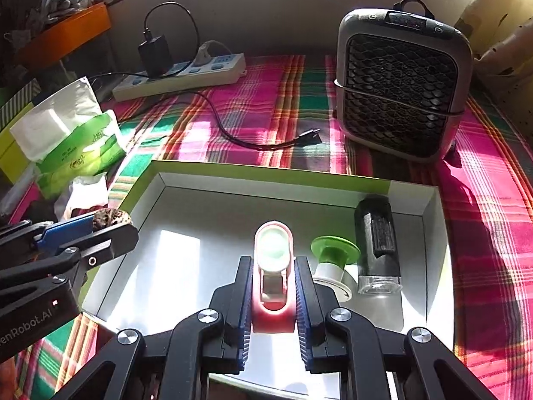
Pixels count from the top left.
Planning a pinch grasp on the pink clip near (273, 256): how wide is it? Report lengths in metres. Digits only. 0.017
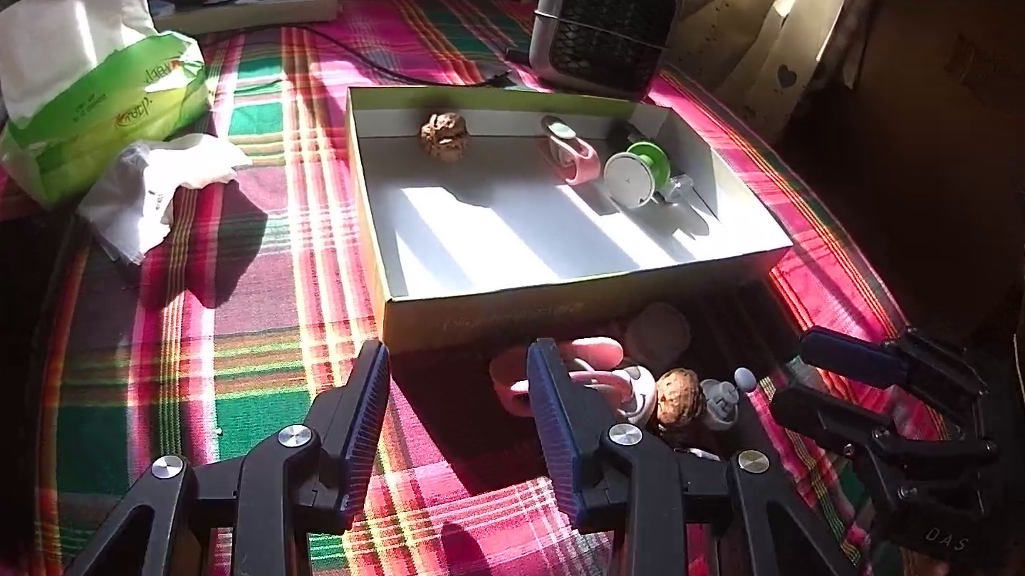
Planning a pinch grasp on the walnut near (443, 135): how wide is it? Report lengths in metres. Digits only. 0.026
